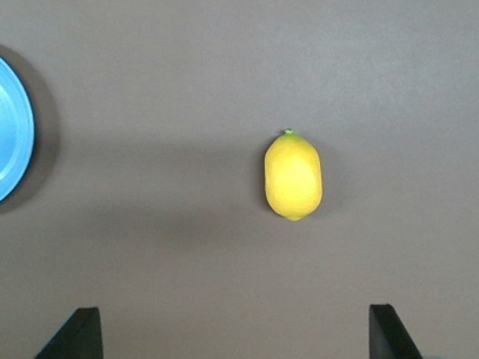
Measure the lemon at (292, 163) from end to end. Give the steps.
Physical size: about 9.3 cm
Opposite edges: (291, 129), (295, 220)
Size in the image = sqrt((295 - 291)^2 + (220 - 129)^2) = 91 px
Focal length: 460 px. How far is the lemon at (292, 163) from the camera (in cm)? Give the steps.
Distance = focal length * physical size / size in the image = 460 * 9.3 / 91 = 47.0 cm
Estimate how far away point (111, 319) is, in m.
0.519
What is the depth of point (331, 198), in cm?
50.3
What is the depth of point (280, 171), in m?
0.445
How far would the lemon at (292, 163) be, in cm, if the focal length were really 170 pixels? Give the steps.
Distance = focal length * physical size / size in the image = 170 * 9.3 / 91 = 17.4 cm
